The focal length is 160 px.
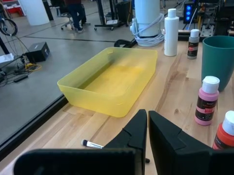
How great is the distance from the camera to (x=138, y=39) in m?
0.720

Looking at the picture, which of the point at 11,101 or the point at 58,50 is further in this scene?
the point at 58,50

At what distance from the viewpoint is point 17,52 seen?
3169 mm

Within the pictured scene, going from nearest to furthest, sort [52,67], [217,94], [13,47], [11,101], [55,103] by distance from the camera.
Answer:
[217,94] → [55,103] → [11,101] → [52,67] → [13,47]

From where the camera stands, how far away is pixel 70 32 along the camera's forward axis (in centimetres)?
390.7

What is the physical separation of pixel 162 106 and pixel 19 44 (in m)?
3.945

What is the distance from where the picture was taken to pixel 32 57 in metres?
2.903

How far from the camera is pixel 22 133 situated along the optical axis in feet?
1.155

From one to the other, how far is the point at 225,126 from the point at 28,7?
197.56 inches

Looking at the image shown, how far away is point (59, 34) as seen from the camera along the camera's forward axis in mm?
3881

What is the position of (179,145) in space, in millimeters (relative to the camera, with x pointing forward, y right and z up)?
(59, 24, -22)

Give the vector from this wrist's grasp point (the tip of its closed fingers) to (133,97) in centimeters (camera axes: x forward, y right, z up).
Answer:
(27.1, 2.0, -0.3)

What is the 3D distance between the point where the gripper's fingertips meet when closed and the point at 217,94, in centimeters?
21.7

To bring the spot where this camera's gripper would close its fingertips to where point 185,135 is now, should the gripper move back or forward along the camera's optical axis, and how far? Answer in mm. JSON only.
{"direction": "back", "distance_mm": 41}

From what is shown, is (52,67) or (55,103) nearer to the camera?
(55,103)

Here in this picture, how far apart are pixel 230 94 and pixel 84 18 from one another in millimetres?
3949

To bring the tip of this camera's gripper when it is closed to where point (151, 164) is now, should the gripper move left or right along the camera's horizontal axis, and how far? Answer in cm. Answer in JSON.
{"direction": "right", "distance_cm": 3.4}

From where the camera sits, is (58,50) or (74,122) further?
(58,50)

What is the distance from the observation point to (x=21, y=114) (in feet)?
5.813

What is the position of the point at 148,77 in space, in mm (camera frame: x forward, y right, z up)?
(443, 90, 30)

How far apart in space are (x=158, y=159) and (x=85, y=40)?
340.1 centimetres

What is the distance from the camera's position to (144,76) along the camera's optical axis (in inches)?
16.04

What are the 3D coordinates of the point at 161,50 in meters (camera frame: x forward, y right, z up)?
(0.638, 0.183, 0.154)

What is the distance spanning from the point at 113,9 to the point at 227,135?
13.232 ft

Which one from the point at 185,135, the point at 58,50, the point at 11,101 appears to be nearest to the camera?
the point at 185,135

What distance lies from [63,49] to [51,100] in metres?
1.511

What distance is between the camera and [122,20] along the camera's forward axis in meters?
3.798
